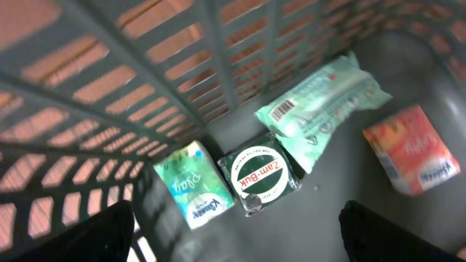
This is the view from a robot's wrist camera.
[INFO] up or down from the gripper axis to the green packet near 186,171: down
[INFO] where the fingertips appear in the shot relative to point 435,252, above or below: above
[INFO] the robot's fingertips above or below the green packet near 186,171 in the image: below
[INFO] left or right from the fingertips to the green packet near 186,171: left
